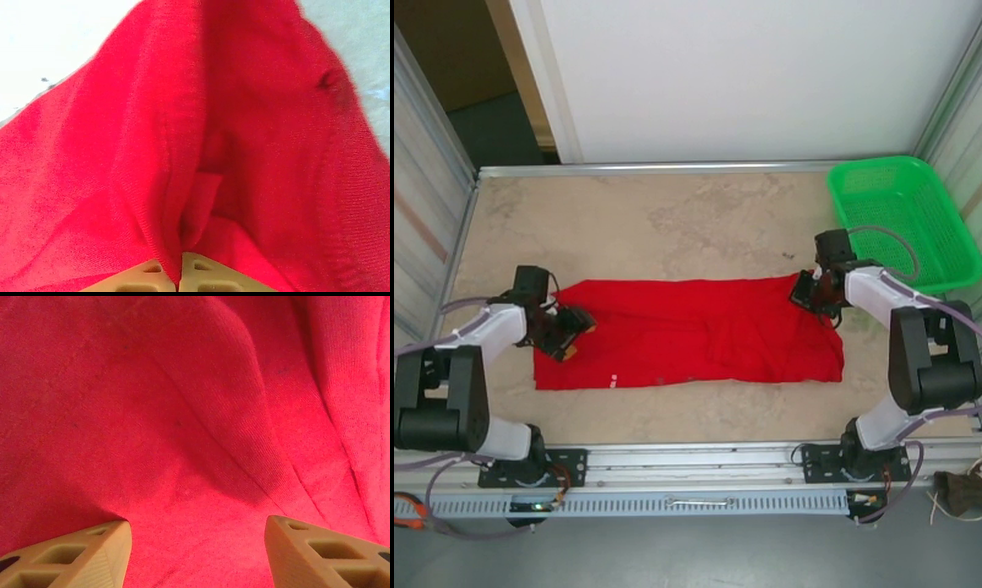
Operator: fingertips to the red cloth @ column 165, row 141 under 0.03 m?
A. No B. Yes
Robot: A.
